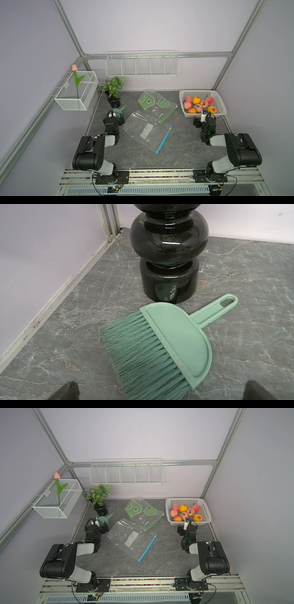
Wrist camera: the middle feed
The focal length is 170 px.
Q: Measure the gap from the fingertips to the green hand brush at (175, 342).
A) 121 mm B) 27 mm C) 57 mm
A: A) 121 mm
Q: Gripper needs to face the black vase at (168, 237). What's the shift across and up/down?
A) 14 mm to the right, 54 mm down B) 14 mm to the right, 54 mm up
A: B) 14 mm to the right, 54 mm up
Q: How far in the gripper's pointing direction does the black vase at (168, 237) lie beyond the fingertips?
A) 151 mm B) 79 mm
A: A) 151 mm
